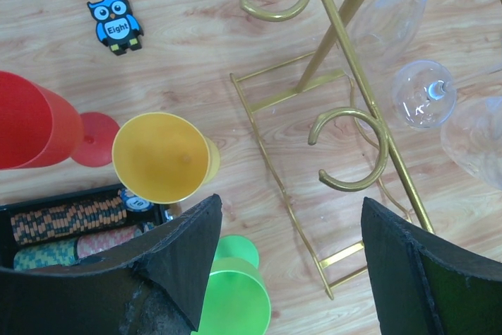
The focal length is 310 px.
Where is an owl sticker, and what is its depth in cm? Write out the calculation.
Position in the image: (118, 27)
Edge pixels: (96, 31), (135, 19)
Apparent size = √((135 − 96)² + (31 − 19)²) = 41 px
Physical size ≈ 5.2 cm
Depth = focal length × physical size ÷ apparent size = 310 × 5.2 ÷ 41 = 39.3 cm
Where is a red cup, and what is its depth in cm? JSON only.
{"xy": [34, 121], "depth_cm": 31.6}
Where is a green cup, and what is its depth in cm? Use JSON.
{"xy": [236, 308], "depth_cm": 33.8}
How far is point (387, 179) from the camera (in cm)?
47.8
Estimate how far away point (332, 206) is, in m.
0.467
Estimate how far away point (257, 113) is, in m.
0.448
